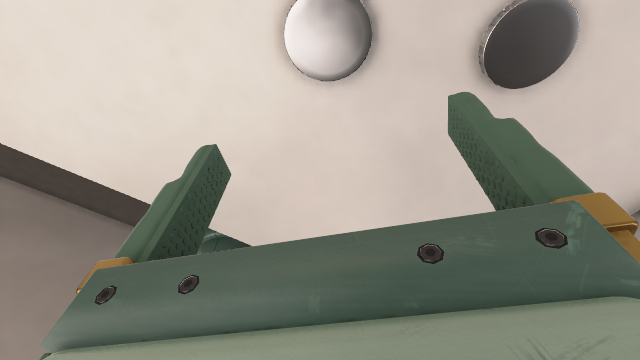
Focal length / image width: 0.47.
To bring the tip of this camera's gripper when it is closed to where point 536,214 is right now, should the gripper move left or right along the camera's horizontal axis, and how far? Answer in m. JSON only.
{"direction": "right", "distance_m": 0.037}

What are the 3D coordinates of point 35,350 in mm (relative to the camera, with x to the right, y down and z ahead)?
(-1084, 649, 1177)

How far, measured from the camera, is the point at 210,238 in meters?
0.788

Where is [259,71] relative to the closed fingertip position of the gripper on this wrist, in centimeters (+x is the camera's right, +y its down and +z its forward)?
(-7.4, -10.5, 20.5)

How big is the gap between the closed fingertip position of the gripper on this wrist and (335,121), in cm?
24.6

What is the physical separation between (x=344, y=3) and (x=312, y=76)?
0.079 m

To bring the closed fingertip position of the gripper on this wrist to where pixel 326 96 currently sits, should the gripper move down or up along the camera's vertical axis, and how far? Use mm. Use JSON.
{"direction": "up", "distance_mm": 80}

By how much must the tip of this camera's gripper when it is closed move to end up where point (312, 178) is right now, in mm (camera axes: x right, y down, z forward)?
(-15, 18, 294)

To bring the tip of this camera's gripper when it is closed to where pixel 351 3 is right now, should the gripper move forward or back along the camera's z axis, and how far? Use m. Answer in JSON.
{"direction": "forward", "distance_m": 0.151}

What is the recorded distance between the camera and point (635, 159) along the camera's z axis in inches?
16.17

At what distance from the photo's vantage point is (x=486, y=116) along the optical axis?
11.5 centimetres

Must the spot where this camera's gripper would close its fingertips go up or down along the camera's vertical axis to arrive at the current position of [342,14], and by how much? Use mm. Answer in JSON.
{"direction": "up", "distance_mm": 145}

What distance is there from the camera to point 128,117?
0.396 meters

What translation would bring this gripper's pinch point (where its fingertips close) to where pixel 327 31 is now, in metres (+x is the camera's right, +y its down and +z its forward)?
(0.003, -0.133, 0.167)

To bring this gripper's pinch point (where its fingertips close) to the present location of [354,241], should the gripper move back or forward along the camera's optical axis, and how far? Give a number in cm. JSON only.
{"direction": "back", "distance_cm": 8.6}

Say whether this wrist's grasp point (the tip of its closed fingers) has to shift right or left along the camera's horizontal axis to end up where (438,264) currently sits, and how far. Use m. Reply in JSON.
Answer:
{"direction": "right", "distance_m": 0.017}

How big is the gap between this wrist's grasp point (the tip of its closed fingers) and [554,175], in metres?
0.092

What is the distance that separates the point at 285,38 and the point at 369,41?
0.088m

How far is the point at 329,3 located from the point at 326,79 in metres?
0.075

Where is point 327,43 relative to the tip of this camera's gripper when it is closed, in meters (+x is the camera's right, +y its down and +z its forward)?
(0.003, -0.123, 0.174)
